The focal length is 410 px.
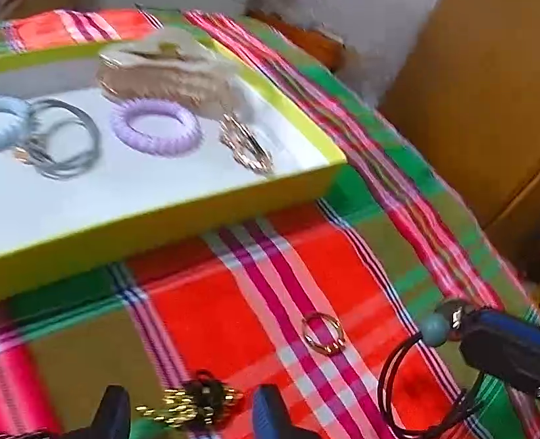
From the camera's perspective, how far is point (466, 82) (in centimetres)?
99.2

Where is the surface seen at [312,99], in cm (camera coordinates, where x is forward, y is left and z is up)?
(35.0, -4.1, 10.7)

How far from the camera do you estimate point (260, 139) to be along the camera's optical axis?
0.898ft

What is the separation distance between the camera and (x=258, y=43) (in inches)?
15.75

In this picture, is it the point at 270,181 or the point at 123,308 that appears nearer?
the point at 123,308

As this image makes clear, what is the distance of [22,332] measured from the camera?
0.416 feet

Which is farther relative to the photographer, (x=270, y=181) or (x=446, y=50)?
(x=446, y=50)

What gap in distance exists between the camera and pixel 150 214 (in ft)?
0.50

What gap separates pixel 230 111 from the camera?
0.28 meters

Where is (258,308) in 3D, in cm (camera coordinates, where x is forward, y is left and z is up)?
(18.0, 0.5, -4.0)

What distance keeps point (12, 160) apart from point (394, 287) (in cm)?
22.4

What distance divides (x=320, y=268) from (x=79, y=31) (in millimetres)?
270

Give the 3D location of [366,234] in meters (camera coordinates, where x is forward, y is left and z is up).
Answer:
(0.249, -0.061, -0.008)

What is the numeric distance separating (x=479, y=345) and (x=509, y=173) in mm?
815

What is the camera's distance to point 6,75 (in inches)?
7.91

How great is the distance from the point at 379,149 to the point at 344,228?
122 millimetres

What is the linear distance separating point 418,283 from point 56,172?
21.9 cm

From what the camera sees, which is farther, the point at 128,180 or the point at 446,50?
the point at 446,50

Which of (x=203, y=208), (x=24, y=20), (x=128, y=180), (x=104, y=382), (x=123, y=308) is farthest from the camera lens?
(x=24, y=20)

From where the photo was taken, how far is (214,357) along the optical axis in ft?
0.51

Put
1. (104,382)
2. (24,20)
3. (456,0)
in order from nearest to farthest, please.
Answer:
(104,382), (24,20), (456,0)

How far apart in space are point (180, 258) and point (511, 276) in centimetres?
29.1

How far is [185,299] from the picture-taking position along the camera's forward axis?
6.55 inches
